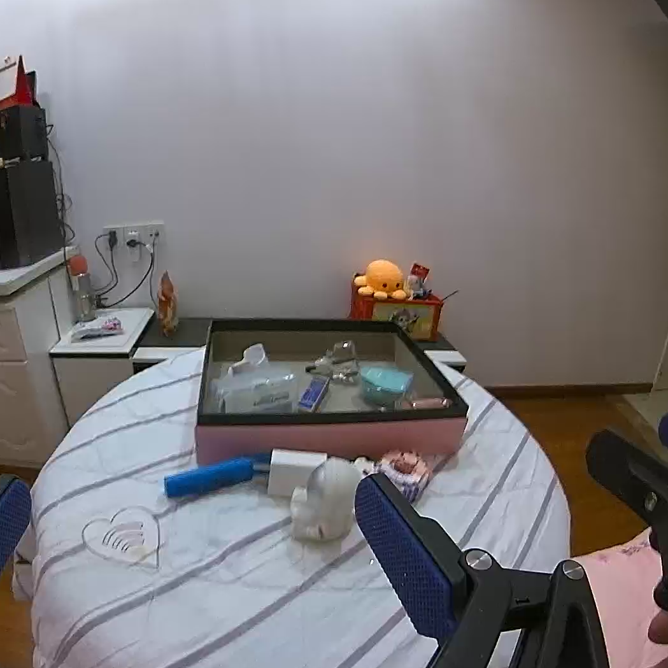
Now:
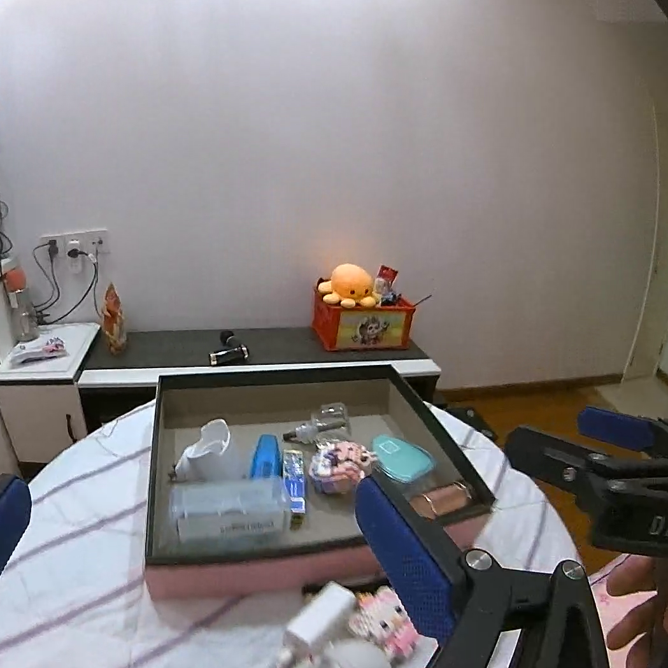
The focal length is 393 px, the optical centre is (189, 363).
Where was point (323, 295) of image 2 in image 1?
[358, 288]
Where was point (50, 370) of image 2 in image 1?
[108, 345]
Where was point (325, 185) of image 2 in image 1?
[361, 188]
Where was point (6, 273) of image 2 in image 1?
[69, 259]
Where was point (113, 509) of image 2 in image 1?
[171, 408]
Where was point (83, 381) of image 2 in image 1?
[137, 356]
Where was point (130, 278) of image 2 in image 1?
[183, 269]
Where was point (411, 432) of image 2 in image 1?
[406, 368]
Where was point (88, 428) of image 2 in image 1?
hidden
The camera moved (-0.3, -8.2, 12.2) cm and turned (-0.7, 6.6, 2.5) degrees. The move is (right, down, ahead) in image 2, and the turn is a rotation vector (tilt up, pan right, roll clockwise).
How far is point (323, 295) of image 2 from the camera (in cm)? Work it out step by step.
Same point in image 1: (358, 288)
Lens distortion: too large to triangulate
Depth by eye ≈ 123.1 cm
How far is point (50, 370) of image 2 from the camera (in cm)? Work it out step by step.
Same point in image 1: (108, 345)
Lens distortion: small
With the camera's turn undone = (108, 345) rotated by (0.7, -6.6, -2.5) degrees = (59, 344)
Parallax in y = 344 - 370 = -26 px
Pixels from centre = 344 - 363 = -19 px
Depth = (focal length * move down - pixels from centre * move ahead) / parallax = (393 * (-8.2) - (-19) * 12.2) / (-26) = (-3222.6 - (-231.8)) / (-26) = -2990.8 / (-26) = 115.0 cm
